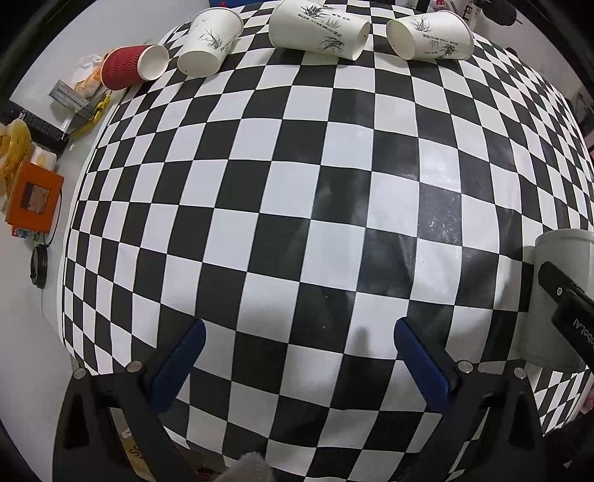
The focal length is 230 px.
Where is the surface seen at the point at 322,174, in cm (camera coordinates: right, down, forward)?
(1.6, -5.5, 15.8)

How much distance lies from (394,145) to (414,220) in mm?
62

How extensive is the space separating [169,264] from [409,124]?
0.754ft

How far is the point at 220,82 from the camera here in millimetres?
189

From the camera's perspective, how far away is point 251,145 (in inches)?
6.66

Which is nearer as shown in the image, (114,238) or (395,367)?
(395,367)

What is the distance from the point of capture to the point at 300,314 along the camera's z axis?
147 mm

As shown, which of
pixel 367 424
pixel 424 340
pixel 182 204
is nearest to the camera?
pixel 424 340

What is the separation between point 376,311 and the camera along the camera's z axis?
0.461 feet

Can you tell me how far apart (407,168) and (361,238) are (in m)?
0.067

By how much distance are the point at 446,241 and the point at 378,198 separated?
5.9cm

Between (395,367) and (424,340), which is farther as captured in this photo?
(395,367)

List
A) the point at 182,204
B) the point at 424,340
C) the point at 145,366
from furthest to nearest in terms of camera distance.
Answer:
the point at 182,204, the point at 424,340, the point at 145,366

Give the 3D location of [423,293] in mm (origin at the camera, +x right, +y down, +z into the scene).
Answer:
(83, 29, 138)

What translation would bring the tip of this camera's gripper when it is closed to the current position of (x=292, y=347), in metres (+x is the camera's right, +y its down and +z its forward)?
(-0.005, 0.030, 0.014)

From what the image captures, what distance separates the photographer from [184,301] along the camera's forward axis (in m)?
0.160

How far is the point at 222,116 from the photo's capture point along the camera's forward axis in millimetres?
179

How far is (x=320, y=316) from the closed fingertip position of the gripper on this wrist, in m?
0.022

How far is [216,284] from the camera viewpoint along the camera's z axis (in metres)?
0.158

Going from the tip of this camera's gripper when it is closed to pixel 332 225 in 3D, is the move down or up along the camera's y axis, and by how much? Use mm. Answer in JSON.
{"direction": "up", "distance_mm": 52}

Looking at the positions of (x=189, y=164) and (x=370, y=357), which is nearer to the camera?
(x=370, y=357)

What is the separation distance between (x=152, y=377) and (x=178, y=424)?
0.521ft

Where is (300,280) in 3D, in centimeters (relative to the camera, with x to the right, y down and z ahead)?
(0.0, 1.9, 15.0)

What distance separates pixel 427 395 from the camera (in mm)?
70

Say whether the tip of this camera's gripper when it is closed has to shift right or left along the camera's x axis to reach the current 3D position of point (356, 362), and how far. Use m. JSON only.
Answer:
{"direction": "right", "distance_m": 0.038}

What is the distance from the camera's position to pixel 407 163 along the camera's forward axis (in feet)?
0.493
